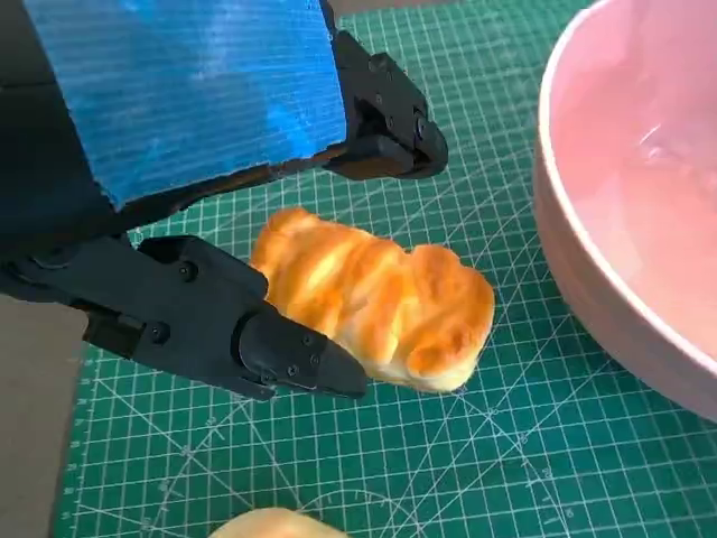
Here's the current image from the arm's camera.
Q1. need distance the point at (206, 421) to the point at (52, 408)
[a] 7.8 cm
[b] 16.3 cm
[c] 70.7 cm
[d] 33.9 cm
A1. [a] 7.8 cm

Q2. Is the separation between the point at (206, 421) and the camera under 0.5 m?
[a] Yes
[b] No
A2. [a] Yes

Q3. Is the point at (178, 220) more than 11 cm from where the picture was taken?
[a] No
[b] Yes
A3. [b] Yes

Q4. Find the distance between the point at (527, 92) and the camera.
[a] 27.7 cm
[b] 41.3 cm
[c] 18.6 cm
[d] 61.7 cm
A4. [a] 27.7 cm

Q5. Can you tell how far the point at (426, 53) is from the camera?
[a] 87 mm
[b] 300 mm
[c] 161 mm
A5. [b] 300 mm

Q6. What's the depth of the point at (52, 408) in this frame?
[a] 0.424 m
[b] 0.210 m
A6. [b] 0.210 m

